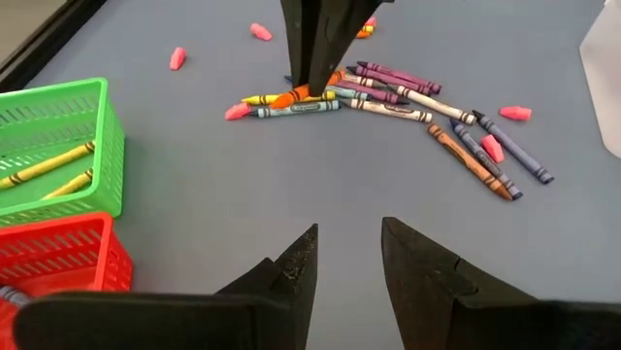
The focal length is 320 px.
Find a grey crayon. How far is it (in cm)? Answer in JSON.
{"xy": [531, 164], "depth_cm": 26.9}
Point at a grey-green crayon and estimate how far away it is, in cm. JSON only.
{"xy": [317, 107], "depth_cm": 30.6}
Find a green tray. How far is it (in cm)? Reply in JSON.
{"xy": [59, 116], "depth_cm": 26.5}
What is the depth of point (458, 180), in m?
0.27
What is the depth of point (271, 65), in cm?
34.2
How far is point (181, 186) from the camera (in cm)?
26.7
